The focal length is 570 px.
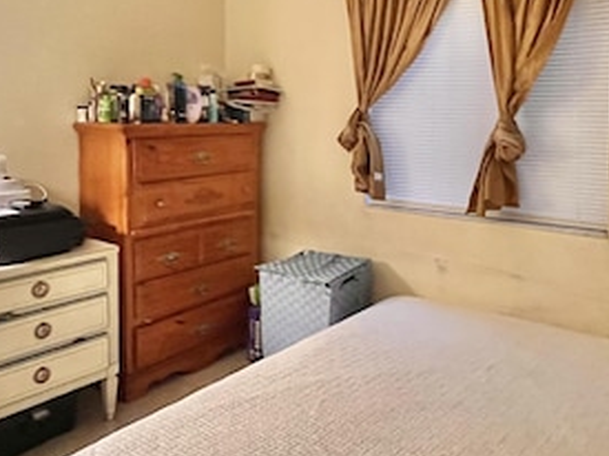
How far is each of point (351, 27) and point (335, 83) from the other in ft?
1.01

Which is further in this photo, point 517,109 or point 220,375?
point 220,375

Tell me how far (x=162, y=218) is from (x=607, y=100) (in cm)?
204

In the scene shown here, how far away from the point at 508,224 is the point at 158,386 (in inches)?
72.6

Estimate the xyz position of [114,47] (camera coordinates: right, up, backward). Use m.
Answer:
(-0.95, 0.93, -2.87)

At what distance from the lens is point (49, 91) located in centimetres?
268

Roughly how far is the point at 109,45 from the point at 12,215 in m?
1.03

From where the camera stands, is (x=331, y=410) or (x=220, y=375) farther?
(x=220, y=375)

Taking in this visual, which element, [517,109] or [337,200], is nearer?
[517,109]

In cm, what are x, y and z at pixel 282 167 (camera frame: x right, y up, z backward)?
(-11, 37, -322)

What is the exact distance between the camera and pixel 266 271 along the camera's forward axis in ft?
9.41

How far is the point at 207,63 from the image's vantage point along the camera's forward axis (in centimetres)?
326

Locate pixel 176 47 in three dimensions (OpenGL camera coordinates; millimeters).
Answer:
(-697, 1019, -3102)

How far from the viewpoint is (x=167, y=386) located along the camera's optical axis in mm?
2979

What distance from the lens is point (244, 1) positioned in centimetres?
318

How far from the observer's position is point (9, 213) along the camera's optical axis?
2.31 metres

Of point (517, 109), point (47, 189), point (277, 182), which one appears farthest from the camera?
point (277, 182)

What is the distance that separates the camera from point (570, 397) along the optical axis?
5.64 ft

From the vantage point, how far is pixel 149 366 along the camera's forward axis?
287cm

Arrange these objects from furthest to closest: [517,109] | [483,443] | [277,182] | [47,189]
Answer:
[277,182], [47,189], [517,109], [483,443]

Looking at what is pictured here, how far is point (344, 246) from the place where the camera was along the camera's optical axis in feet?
9.96

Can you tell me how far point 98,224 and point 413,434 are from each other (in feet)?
6.07

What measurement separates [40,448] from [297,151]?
68.4 inches
